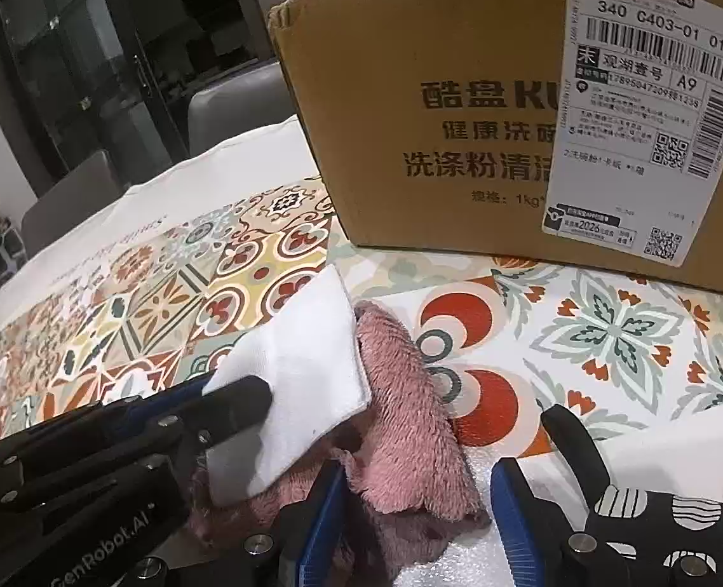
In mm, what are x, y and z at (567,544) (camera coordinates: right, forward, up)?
(43, 62, -52)

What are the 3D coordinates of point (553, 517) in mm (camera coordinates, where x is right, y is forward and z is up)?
(45, 74, -53)

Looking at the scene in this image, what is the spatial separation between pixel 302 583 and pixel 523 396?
0.108 m

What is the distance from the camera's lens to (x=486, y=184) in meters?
0.169

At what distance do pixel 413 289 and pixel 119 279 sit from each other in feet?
1.021

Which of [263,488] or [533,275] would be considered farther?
[533,275]

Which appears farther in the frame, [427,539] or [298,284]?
[298,284]

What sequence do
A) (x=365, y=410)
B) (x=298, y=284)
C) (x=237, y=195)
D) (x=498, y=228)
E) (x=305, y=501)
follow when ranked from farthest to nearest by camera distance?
(x=237, y=195)
(x=298, y=284)
(x=498, y=228)
(x=365, y=410)
(x=305, y=501)

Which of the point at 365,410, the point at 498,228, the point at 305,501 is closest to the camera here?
the point at 305,501

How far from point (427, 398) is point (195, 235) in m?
0.302

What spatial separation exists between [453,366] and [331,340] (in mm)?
56

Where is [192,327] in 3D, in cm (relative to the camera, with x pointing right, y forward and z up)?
(-10.9, 23.6, -1.8)

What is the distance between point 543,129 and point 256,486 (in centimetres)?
17.2

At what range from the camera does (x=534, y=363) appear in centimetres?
14.6

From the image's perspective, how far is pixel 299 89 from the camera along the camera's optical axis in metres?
0.170

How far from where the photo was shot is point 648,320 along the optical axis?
0.144 m

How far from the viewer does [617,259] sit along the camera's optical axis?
0.161 meters

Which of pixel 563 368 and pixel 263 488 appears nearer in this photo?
pixel 263 488

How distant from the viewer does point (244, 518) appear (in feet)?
0.376

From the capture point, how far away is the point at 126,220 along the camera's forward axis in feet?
1.651

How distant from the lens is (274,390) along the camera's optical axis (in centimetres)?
13.5

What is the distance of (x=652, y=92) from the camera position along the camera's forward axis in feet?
0.335

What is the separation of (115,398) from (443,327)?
0.682ft
